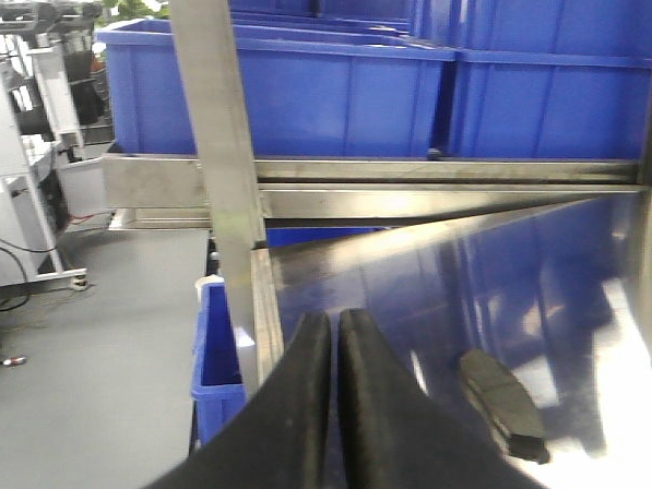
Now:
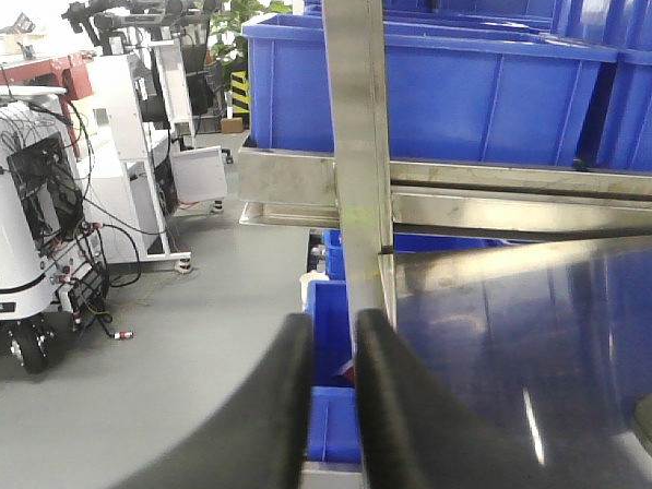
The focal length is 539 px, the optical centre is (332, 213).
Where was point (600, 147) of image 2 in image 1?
[450, 138]
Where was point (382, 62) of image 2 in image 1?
[236, 66]
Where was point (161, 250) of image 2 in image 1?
[52, 268]
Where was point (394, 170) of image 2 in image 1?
[262, 168]
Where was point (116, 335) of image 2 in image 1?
[6, 362]
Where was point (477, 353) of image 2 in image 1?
hidden
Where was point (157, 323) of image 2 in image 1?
[52, 345]
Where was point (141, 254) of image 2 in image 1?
[30, 275]
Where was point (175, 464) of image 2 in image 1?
on the gripper
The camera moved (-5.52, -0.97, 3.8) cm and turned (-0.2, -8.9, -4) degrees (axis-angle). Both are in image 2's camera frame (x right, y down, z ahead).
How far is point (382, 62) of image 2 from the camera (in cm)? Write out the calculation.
In image 1: (236, 66)
Lens distortion: small
With the camera's turn undone = (236, 66) rotated by (0.2, 8.9, 4) degrees = (331, 63)
Parallax in x = 331 - 382 = -51 px
Pixels from centre = 331 - 332 = -1 px
Depth = (focal length × move right - pixels from centre × move ahead) / parallax = (539 × (-5.52) - (-1) × 3.8) / (-51) = (-2975.28 - (-3.8)) / (-51) = -2971.48 / (-51) = 58.3 cm
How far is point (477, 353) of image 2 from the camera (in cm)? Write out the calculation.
In image 1: hidden, so can't triangulate
Depth by eye ≈ 47.4 cm
